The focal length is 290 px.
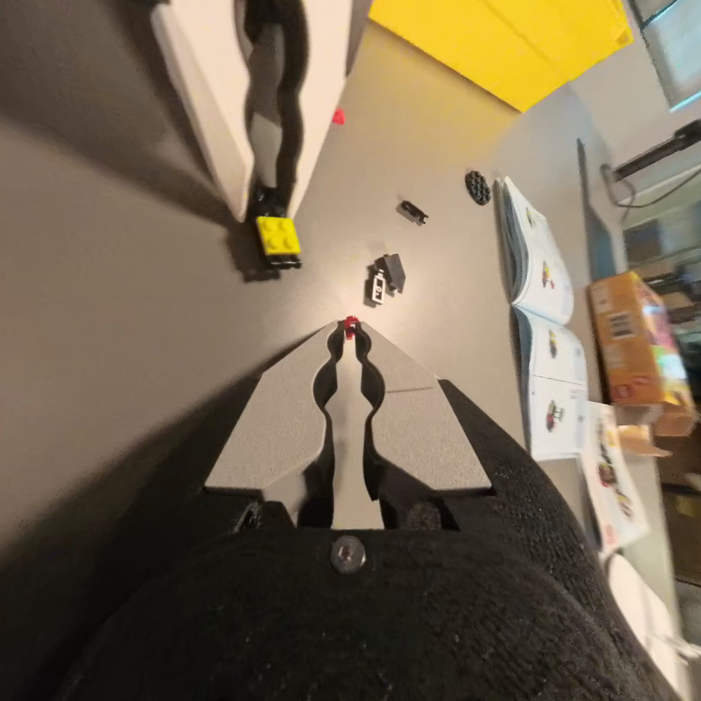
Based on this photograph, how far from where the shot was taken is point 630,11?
6.167 ft

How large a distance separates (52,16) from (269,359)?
0.15 m

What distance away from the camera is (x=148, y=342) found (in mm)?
108

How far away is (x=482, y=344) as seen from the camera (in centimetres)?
22.9

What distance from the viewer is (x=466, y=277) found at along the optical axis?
23.4 cm

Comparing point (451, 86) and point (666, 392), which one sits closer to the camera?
point (451, 86)

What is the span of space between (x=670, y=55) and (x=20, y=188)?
3.63 meters

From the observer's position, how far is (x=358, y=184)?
186mm

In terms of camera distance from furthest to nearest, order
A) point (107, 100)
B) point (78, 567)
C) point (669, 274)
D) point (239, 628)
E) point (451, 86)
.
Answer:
point (669, 274) → point (451, 86) → point (107, 100) → point (78, 567) → point (239, 628)

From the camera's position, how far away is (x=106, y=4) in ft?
0.40

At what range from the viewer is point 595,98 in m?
2.28

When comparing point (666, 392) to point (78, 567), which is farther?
point (666, 392)

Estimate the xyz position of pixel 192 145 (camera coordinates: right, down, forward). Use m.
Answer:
(-0.071, -0.092, 0.132)

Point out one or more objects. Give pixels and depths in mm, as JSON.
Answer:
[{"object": "orange box", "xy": [640, 341], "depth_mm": 334}, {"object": "open instruction booklet", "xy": [546, 303], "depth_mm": 282}]

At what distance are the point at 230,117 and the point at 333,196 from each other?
3.00 inches

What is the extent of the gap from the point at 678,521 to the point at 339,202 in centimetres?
284.4

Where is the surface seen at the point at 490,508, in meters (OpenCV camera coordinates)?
(0.029, 0.032, 0.060)

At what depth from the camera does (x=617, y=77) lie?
2.15 meters
